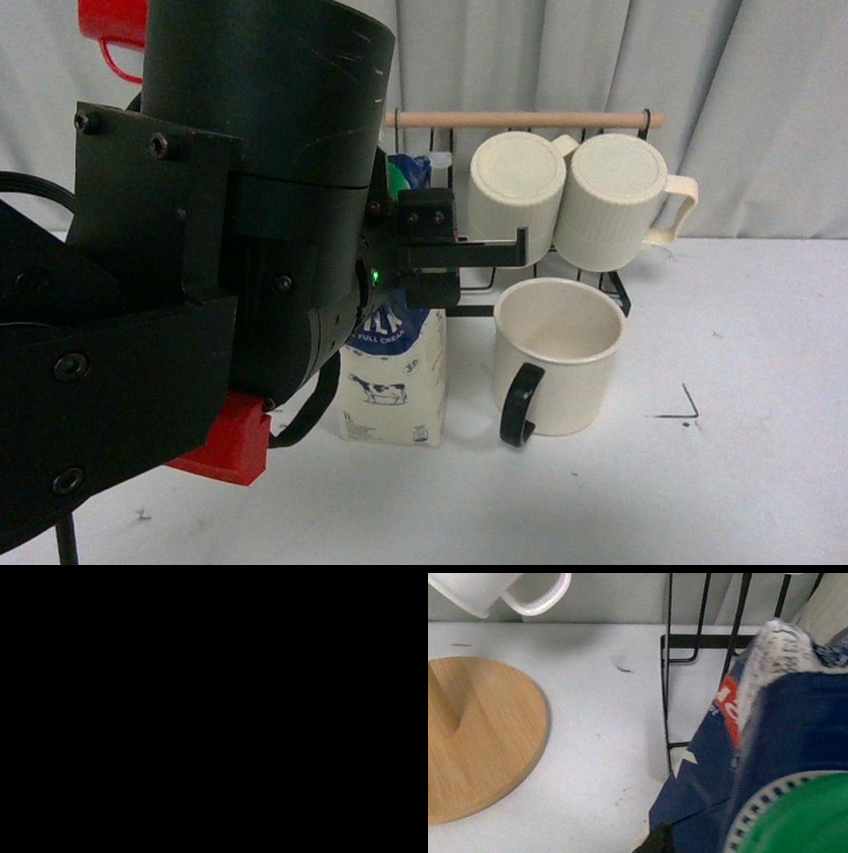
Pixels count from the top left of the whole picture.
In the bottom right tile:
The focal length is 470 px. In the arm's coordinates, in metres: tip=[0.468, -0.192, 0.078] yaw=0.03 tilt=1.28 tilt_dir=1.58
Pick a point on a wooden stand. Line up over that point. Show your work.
Wooden stand: at (433, 735)
Spot straight below the gripper: (738, 826)
Error right in the image: about -0.148 m
Error up in the image: about 0.124 m
Image right, in the arm's axes = (cos(yaw), sin(yaw)) = (cos(0.03), sin(0.03)) = (1.000, 0.030)
Image up, in the arm's axes = (-sin(yaw), cos(yaw)) = (-0.030, 1.000)
Move = error right * image right + error up * image up = -0.148 * (1.000, 0.030) + 0.124 * (-0.030, 1.000) = (-0.152, 0.120) m
Target = tip + move = (0.468, -0.192) + (-0.152, 0.120) = (0.316, -0.072) m
Distance to move = sqrt((-0.152)^2 + 0.120^2) = 0.194 m
Lined up before the move (within 0.02 m)? 0.194 >= 0.02, so no
